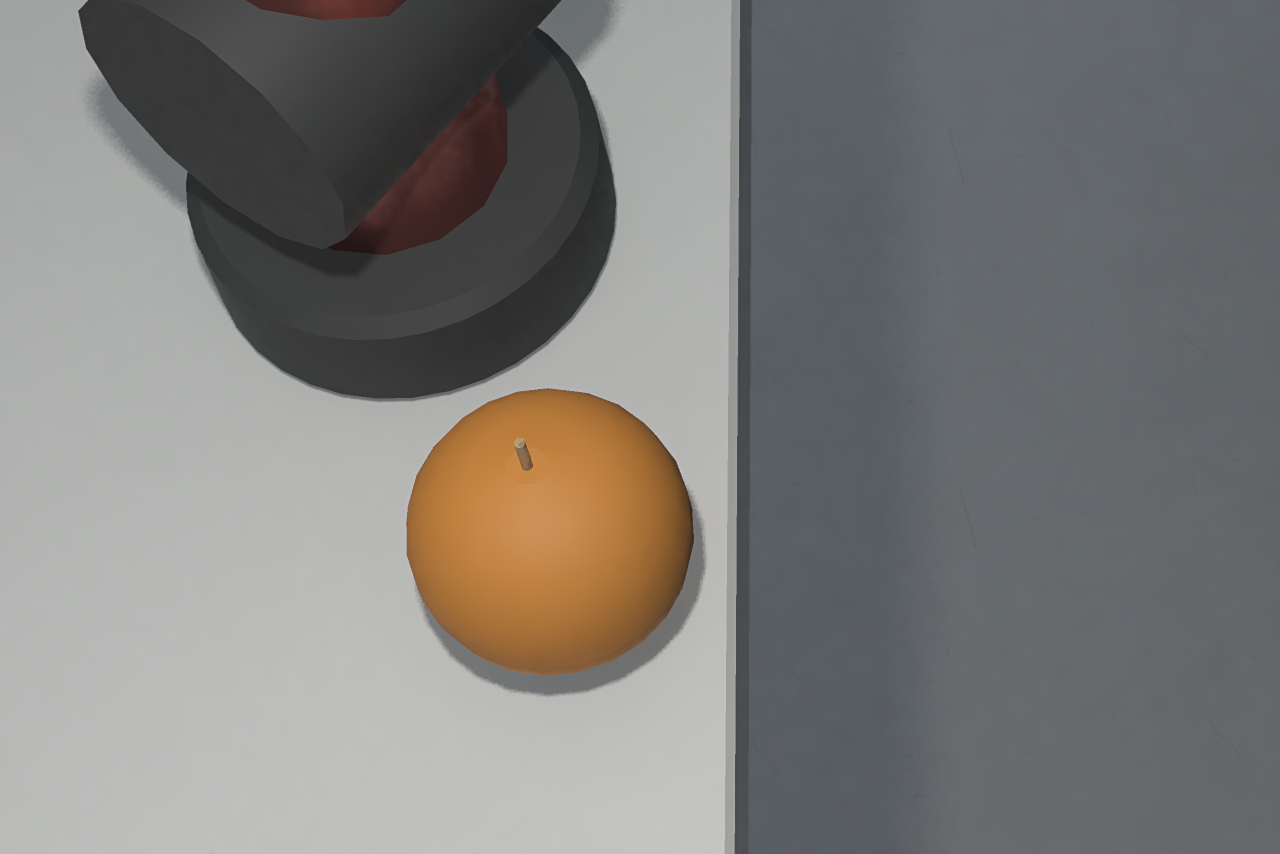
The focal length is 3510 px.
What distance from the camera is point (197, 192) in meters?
0.849

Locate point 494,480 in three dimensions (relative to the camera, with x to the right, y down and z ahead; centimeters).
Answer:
(-3.2, 1.2, 76.7)

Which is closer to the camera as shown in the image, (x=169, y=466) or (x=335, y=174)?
(x=335, y=174)

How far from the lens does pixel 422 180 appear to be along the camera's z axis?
811 millimetres

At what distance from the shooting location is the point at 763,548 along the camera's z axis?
1.840 meters

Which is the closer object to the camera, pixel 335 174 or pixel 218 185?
pixel 335 174

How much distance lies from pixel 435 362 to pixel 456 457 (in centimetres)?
6.4

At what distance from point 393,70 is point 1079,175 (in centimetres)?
120.8

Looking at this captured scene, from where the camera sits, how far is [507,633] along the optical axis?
2.526 ft

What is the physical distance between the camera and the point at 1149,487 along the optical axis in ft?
5.990

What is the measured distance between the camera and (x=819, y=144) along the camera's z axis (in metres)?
1.966

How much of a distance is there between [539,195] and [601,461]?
0.301ft

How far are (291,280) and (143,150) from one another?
0.298 feet

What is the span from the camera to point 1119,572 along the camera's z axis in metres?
1.803

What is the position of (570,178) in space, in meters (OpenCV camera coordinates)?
(-0.017, -0.059, 0.835)

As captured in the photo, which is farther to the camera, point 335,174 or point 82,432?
point 82,432

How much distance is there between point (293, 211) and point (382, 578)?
0.094 m

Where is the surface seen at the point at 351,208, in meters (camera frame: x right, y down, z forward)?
(-0.063, -0.048, 0.771)

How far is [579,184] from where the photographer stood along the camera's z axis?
2.740ft

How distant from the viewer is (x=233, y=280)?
83.6 centimetres

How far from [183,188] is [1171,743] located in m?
0.964
